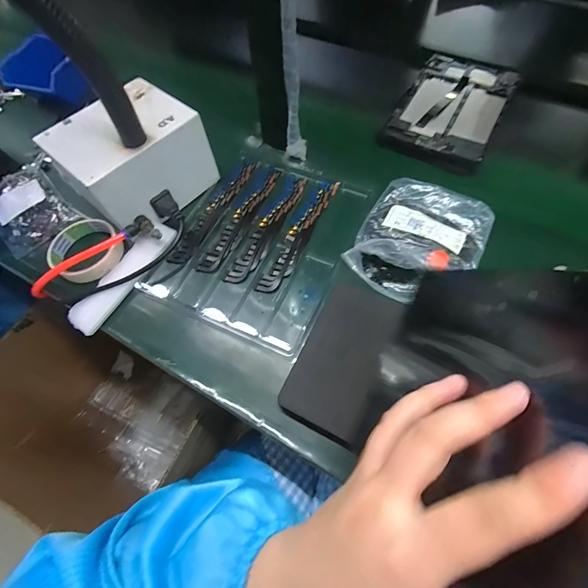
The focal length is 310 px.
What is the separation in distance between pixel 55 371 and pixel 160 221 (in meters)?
0.534

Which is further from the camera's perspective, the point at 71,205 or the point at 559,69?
the point at 559,69

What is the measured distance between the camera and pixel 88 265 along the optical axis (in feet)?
1.272

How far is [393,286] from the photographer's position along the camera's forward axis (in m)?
0.373

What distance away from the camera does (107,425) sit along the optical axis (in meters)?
0.798

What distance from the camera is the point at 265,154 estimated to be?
48.5 centimetres

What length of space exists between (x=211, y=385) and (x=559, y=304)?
0.568m

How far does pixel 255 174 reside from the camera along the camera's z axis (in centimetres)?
46.6

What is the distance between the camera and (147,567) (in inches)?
7.28

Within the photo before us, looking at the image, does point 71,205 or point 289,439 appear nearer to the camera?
point 289,439

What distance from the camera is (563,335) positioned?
1.686ft

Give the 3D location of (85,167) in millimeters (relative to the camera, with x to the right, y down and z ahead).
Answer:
(-237, -143, 355)

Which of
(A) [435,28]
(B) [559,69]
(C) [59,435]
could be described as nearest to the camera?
(C) [59,435]

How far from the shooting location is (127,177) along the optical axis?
35.9cm

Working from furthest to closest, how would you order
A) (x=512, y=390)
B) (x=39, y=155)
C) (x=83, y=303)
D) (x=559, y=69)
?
(x=559, y=69) > (x=39, y=155) > (x=83, y=303) > (x=512, y=390)

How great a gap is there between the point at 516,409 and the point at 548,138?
1.426 meters

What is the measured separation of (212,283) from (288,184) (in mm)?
186

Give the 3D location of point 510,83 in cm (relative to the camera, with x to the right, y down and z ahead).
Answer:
(35.7, -34.8, 51.6)

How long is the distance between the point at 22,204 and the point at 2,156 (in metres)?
0.138

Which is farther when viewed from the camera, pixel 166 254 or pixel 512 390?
pixel 166 254

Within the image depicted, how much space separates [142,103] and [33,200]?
0.722 feet

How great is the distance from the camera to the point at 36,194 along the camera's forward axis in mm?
461

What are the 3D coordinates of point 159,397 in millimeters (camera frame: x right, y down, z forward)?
(-331, 256, 769)
